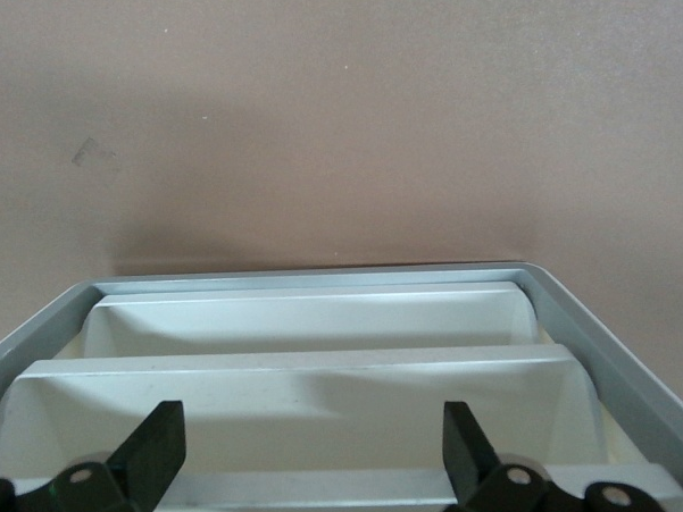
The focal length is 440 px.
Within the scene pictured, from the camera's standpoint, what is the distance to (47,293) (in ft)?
0.95

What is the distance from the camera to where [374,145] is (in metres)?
0.24

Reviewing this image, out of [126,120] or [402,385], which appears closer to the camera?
[402,385]

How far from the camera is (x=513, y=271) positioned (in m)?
0.26

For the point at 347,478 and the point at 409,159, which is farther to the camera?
the point at 409,159

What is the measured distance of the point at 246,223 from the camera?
10.44 inches

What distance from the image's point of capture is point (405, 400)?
19.6 centimetres

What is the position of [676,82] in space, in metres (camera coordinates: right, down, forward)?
(0.174, -0.090, 0.227)

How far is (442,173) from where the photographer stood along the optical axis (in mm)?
250

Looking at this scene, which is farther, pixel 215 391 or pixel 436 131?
pixel 436 131

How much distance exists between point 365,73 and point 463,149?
67 mm

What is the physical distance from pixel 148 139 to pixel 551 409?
250 mm

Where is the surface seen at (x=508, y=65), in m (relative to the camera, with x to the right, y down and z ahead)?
(0.086, -0.099, 0.227)

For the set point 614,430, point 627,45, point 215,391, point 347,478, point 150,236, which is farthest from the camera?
point 150,236

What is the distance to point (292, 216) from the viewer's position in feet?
0.86

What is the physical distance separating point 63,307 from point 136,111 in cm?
11.5

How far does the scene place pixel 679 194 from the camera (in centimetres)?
24.9

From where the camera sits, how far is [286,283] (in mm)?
262

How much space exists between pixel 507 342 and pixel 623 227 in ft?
0.32

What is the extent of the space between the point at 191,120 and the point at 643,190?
25.8 cm

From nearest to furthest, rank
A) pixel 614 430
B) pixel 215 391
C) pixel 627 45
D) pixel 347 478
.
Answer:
1. pixel 347 478
2. pixel 614 430
3. pixel 215 391
4. pixel 627 45

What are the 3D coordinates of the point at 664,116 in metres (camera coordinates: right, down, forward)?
(0.172, -0.075, 0.234)

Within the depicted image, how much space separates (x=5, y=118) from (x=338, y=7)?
194 mm
